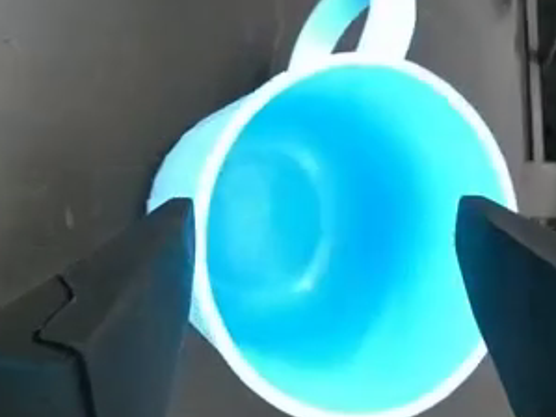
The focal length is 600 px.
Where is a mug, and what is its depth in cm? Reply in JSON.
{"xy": [326, 172], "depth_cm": 22.9}
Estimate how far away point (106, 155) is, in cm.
21.3
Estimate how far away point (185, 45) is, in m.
0.228
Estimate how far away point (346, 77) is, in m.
0.157
